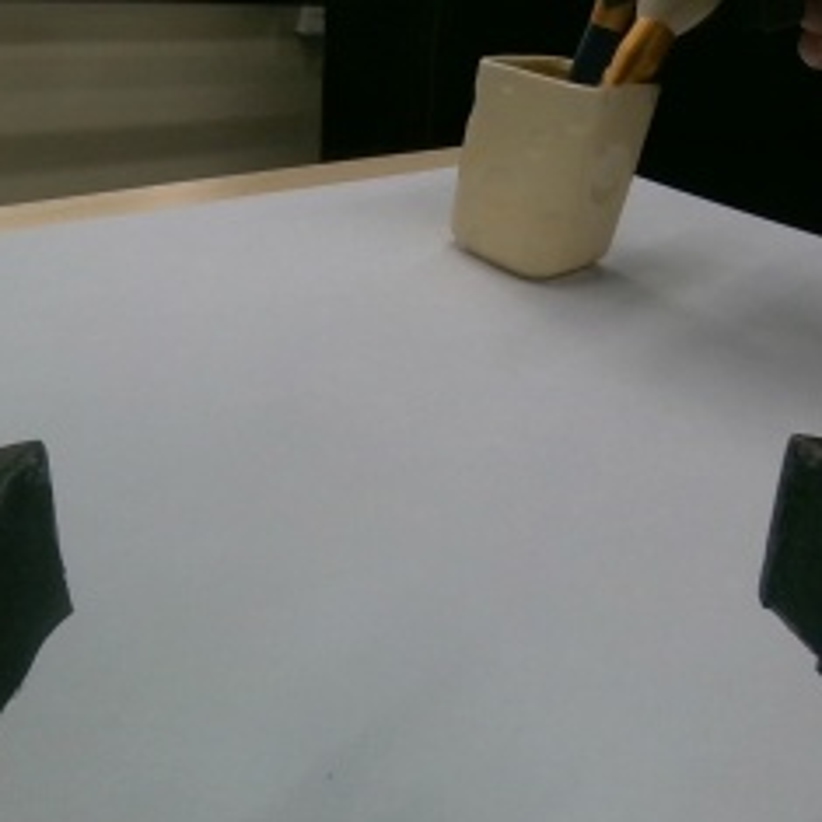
For a grab at the centre of this view, which way should the robot correct to get the cream square cup, right or left? right
Which vertical rule-of-thirds line is the cream square cup nearer to: right or left? right
